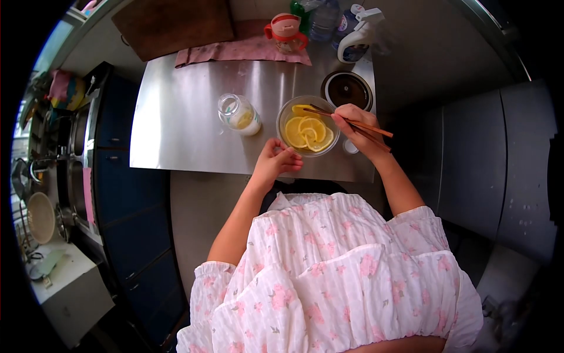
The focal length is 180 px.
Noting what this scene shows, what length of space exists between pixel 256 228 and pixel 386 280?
18.2cm

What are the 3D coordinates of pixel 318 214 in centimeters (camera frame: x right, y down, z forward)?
(5.0, 5.6, 28.5)

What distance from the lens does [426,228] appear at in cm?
24.2

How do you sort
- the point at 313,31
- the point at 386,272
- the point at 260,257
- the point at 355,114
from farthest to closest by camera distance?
the point at 313,31
the point at 355,114
the point at 260,257
the point at 386,272

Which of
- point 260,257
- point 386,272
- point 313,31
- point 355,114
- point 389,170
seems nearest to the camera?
point 386,272

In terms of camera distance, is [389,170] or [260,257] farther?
[389,170]

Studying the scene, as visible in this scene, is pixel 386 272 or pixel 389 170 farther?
pixel 389 170

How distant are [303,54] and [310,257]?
0.49 metres

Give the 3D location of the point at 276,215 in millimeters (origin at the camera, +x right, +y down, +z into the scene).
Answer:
(-16, 54, 265)

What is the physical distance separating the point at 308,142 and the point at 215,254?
0.32 m

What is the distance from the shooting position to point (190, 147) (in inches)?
62.20

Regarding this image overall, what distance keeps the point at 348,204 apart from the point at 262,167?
7.05 inches

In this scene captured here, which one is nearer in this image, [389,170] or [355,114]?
[355,114]

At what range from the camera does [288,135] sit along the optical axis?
42.9 centimetres

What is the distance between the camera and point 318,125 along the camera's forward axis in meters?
0.41

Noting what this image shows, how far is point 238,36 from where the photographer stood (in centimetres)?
40.8

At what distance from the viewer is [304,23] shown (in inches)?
15.18

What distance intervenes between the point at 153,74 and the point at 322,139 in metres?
1.95

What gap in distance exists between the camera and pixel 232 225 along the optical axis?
0.34 m

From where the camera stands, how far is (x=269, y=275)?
15.2 cm

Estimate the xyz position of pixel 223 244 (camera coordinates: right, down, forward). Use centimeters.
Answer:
(-12.7, 13.0, 33.0)

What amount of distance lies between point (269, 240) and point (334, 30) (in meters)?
0.54

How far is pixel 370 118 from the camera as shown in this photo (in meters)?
0.27
